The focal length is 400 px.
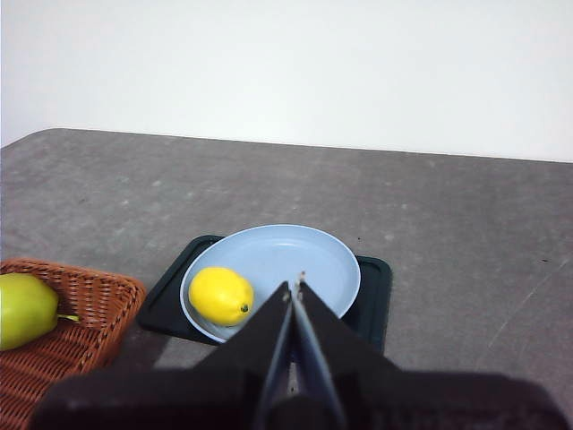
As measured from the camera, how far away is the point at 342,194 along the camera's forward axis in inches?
25.68

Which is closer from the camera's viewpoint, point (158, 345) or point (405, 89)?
point (158, 345)

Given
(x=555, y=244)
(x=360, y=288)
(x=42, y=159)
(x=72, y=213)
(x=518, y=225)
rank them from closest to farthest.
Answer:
(x=360, y=288) < (x=555, y=244) < (x=518, y=225) < (x=72, y=213) < (x=42, y=159)

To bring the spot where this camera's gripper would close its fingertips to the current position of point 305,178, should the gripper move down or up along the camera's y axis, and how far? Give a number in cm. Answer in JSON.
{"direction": "up", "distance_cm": 9.1}

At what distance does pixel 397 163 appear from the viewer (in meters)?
0.735

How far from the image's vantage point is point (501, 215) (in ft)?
1.907

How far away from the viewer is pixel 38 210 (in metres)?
0.653

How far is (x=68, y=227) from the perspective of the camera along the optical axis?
0.609m

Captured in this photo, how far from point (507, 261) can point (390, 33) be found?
0.406 metres

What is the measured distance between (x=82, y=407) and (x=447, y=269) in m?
0.493

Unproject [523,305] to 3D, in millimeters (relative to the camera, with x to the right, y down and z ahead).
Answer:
(248, 100, 439)

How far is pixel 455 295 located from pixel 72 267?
0.420 m

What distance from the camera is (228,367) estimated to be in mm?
78

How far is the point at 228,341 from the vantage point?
9.0cm

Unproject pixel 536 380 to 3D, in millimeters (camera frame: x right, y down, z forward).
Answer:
(219, 150, 364)

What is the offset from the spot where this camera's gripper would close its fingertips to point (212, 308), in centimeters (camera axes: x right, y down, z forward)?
(-8.0, 6.3, 27.2)

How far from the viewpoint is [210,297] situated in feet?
1.301

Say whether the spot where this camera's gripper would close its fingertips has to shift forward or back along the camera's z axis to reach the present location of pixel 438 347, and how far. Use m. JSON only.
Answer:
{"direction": "forward", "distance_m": 0.277}

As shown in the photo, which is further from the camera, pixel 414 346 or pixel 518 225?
pixel 518 225

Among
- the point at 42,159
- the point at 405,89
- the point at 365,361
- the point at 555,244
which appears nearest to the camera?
the point at 365,361

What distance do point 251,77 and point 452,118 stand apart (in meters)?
0.378

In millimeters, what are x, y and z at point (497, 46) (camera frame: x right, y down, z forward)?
(319, -263, 636)

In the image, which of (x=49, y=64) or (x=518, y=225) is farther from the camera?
(x=49, y=64)

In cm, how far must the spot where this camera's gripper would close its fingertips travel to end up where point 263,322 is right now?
2.6

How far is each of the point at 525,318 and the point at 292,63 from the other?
0.554 meters

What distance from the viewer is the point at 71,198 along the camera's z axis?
0.681 metres

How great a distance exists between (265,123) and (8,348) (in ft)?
1.884
